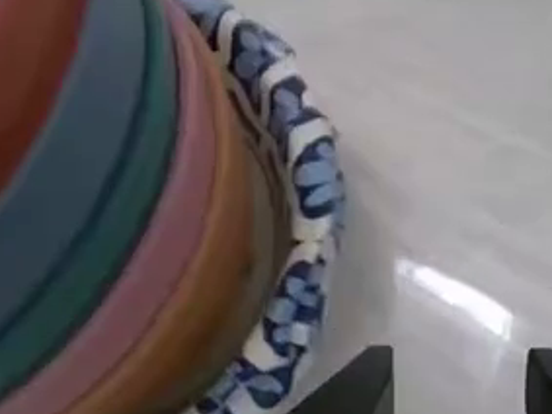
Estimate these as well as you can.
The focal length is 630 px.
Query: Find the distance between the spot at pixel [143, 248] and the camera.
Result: 141 mm
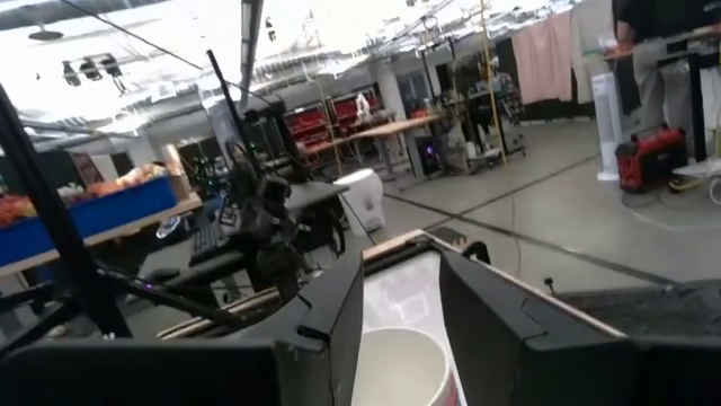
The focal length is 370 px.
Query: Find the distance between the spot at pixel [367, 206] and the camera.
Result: 4160 mm
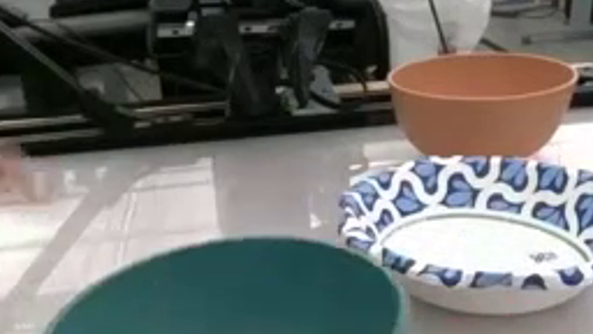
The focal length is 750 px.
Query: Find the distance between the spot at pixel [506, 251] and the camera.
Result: 482 mm
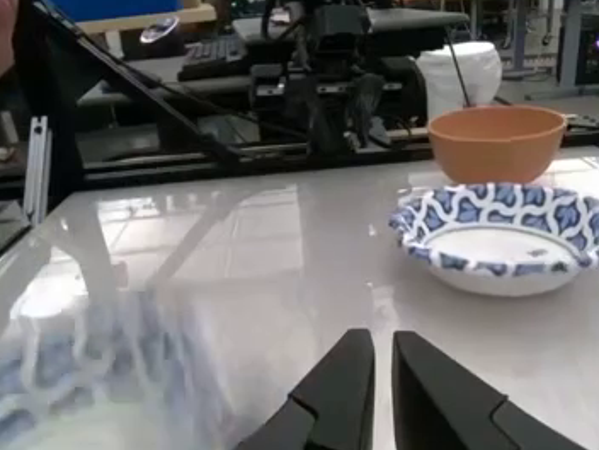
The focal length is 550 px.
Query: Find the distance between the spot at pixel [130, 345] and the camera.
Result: 444 mm
